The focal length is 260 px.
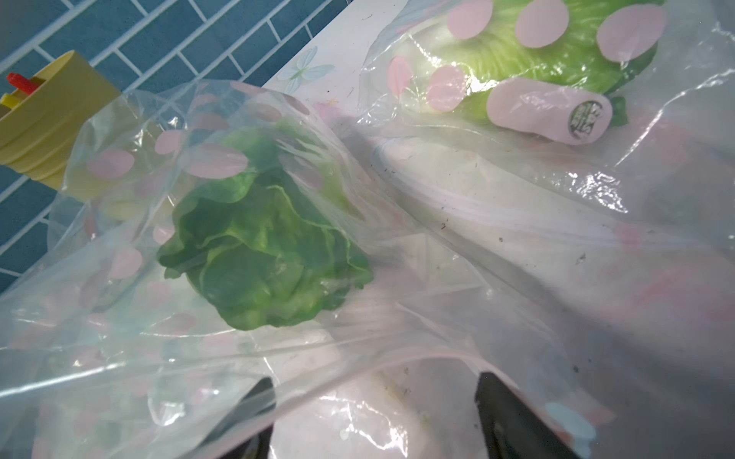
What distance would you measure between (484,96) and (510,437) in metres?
0.163

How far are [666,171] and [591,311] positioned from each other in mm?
101

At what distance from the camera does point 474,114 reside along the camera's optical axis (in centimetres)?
16.5

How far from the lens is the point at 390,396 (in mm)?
162

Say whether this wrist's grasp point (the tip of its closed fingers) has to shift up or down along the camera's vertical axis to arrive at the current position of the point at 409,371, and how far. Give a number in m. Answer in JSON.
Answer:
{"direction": "down", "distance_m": 0.028}

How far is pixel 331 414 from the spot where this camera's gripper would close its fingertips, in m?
0.096

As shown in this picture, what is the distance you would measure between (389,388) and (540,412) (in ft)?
0.269

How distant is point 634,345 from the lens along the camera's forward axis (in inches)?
5.24

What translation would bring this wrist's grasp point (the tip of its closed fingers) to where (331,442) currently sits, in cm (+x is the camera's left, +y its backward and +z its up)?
(2.6, -6.6, -6.8)

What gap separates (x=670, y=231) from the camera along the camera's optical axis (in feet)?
0.490

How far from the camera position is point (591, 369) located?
135mm

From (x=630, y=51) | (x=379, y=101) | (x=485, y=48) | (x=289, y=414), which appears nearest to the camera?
(x=630, y=51)

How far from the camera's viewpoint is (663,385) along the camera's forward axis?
123mm

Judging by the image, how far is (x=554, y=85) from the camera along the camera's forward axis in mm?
140

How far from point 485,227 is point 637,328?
93 millimetres

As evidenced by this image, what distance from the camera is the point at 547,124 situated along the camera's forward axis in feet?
0.486

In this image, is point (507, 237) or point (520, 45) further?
point (507, 237)

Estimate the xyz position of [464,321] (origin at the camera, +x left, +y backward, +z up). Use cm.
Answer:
(-6.0, -16.6, -5.0)

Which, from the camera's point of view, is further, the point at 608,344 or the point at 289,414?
the point at 289,414

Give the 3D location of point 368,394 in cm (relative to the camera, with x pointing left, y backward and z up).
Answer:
(0.2, -16.6, -9.4)

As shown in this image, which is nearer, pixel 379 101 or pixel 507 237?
pixel 507 237

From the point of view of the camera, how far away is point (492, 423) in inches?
3.25

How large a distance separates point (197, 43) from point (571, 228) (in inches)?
21.80

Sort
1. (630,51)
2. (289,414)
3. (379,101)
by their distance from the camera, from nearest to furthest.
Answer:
1. (630,51)
2. (289,414)
3. (379,101)

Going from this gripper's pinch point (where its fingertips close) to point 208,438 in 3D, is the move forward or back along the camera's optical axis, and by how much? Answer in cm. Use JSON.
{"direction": "back", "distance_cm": 3.0}

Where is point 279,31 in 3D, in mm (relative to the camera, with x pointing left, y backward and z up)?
(168, -472, 353)

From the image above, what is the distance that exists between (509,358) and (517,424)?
91 mm
